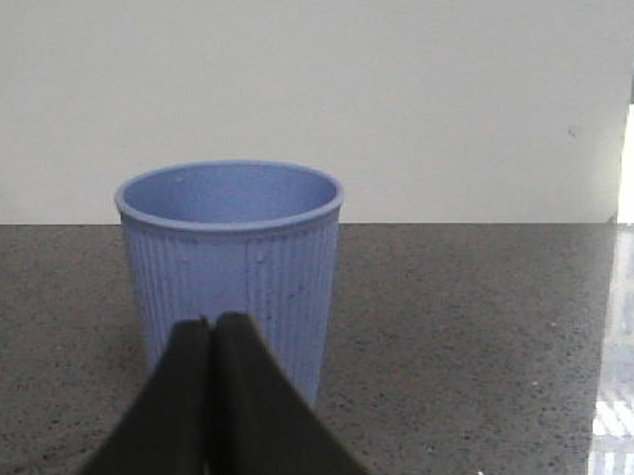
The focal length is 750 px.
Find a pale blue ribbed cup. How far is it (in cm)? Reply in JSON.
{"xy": [237, 234], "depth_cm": 23.0}
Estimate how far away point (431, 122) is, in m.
0.52
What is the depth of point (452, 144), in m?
0.52
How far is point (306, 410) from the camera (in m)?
0.09
